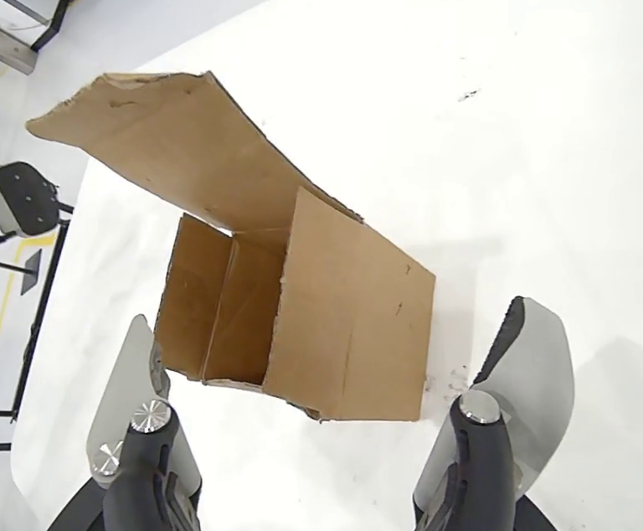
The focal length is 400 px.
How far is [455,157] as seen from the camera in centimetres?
23.6

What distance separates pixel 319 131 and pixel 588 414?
0.255 metres

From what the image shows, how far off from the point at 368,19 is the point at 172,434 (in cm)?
32.8

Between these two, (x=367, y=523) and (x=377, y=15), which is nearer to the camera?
(x=367, y=523)

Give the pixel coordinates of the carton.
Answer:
(314, 320)

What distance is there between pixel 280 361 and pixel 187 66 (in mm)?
462

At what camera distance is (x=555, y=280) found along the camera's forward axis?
0.604 feet

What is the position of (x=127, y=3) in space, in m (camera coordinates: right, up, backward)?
(-1.231, 1.637, -2.590)

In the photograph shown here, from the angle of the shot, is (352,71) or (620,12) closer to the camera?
(620,12)

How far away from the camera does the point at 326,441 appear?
235 millimetres

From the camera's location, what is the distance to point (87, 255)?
53.2 centimetres

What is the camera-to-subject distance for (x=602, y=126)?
0.624 ft

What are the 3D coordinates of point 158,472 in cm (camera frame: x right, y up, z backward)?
(-3.2, -3.9, -7.2)

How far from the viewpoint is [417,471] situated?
197 mm

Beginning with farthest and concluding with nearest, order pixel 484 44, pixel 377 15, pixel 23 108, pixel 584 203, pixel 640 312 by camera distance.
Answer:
1. pixel 23 108
2. pixel 377 15
3. pixel 484 44
4. pixel 584 203
5. pixel 640 312

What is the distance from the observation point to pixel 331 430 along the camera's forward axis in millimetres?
235

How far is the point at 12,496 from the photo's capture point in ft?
5.832

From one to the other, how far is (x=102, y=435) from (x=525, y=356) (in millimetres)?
100
